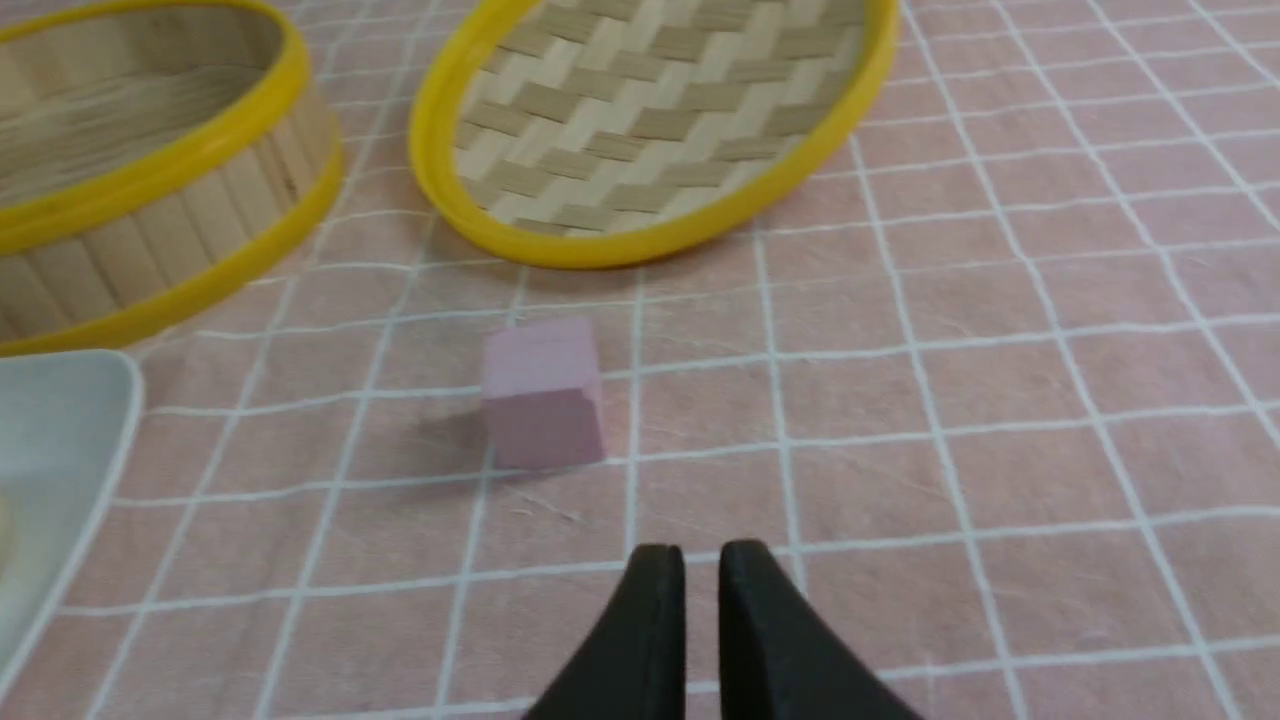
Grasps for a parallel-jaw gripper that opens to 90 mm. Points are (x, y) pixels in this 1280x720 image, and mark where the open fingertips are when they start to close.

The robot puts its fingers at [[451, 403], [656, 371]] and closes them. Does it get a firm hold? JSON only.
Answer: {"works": true}

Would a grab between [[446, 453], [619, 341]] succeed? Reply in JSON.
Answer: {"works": true}

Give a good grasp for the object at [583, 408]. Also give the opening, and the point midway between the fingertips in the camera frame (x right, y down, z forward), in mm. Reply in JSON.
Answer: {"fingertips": [[469, 422], [638, 403]], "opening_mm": 56, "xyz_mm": [-35, 12, 299]}

